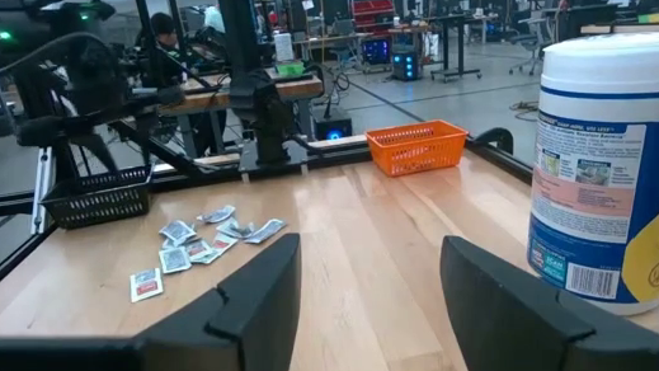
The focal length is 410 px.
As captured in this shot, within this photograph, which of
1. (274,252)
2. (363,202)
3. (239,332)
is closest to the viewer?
(239,332)

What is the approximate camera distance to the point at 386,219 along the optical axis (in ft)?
1.76

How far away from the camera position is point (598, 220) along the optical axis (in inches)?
12.22

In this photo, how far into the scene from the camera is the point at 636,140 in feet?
0.91

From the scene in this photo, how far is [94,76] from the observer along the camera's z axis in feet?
1.52

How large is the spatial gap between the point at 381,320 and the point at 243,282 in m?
0.30

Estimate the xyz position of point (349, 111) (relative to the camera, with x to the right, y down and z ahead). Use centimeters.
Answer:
(17.2, -62.5, 350.9)

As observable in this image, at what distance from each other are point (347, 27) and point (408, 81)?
866 mm

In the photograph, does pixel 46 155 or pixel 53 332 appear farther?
pixel 46 155

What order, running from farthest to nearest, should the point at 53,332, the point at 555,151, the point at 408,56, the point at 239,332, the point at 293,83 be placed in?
the point at 408,56 → the point at 293,83 → the point at 53,332 → the point at 555,151 → the point at 239,332

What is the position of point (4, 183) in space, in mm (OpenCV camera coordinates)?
(-2200, -12, 2783)

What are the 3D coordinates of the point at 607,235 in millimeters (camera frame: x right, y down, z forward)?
(212, 38, 311)

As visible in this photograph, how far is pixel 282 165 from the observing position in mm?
731

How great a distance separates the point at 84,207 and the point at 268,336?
645 millimetres

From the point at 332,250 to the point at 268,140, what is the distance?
1.067 feet

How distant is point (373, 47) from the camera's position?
176.56 inches

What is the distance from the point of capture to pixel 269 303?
0.241 ft

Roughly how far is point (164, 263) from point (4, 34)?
0.940ft

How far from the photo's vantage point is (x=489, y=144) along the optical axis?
2.327ft

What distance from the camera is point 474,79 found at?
4.26 metres

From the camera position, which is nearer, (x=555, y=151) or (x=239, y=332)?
(x=239, y=332)

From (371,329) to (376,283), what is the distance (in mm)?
66
